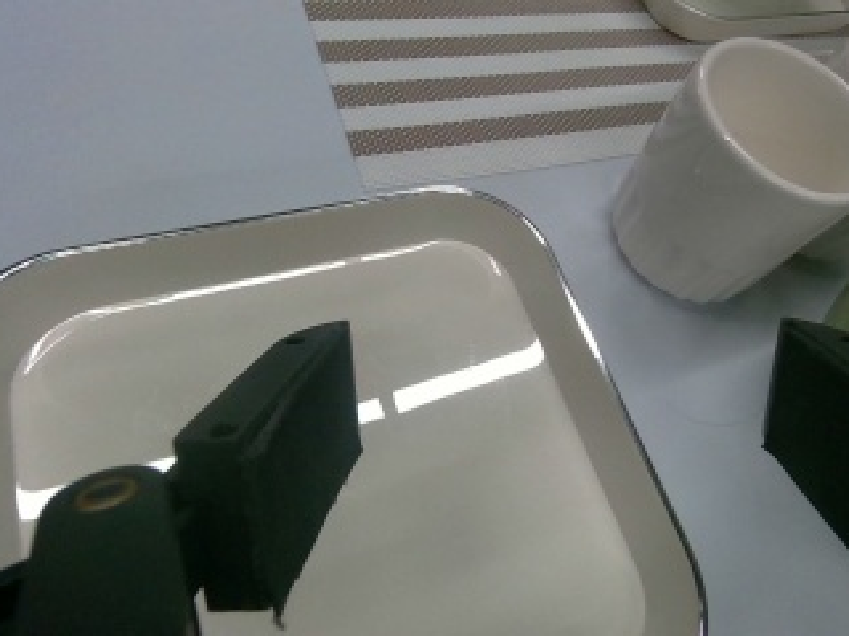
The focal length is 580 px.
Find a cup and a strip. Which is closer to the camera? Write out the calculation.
Cup: pixel (691, 200), depth ≈ 17.1 cm
Strip: pixel (439, 136), depth ≈ 21.5 cm
Depths: 17.1 < 21.5
Closer: cup
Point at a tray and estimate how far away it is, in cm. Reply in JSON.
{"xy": [500, 533], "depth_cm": 15.7}
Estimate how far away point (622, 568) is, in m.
0.160
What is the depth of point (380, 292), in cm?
17.7
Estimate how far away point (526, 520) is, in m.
0.160
